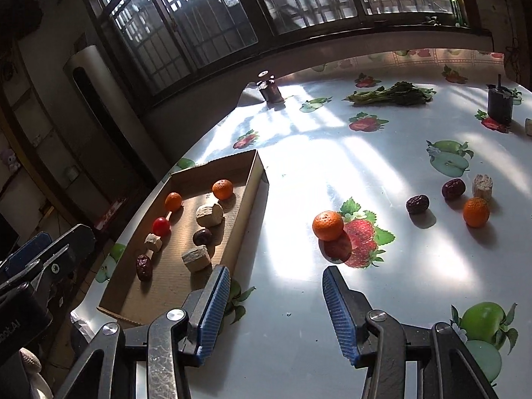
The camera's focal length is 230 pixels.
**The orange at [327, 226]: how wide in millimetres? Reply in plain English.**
A grasp on the orange at [327, 226] requires a jaw opening of about 32 millimetres.

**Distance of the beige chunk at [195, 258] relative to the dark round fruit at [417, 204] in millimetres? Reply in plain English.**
The distance from the dark round fruit at [417, 204] to the beige chunk at [195, 258] is 255 millimetres.

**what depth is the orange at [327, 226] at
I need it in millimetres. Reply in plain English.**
The distance between the lens and the orange at [327, 226] is 227 millimetres.

